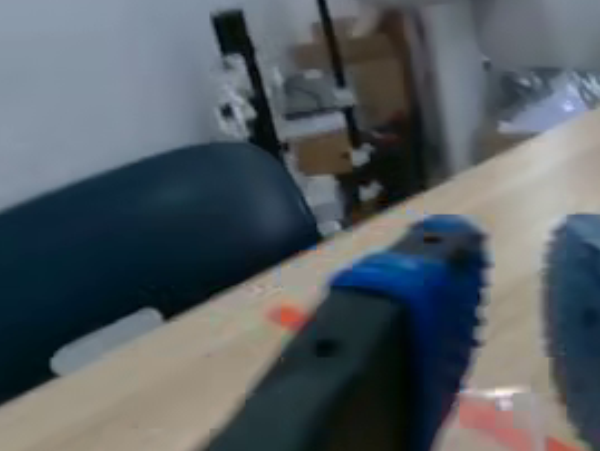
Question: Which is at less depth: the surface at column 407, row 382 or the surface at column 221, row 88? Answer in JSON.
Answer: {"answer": "surface at column 407, row 382"}

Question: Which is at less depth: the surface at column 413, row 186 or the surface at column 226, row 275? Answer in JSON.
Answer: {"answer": "surface at column 226, row 275"}

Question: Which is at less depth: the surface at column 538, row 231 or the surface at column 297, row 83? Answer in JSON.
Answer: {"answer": "surface at column 538, row 231"}

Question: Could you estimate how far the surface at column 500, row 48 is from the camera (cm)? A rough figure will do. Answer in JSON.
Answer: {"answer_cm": 270}

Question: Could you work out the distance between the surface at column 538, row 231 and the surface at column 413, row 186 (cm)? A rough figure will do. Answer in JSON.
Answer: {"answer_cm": 201}

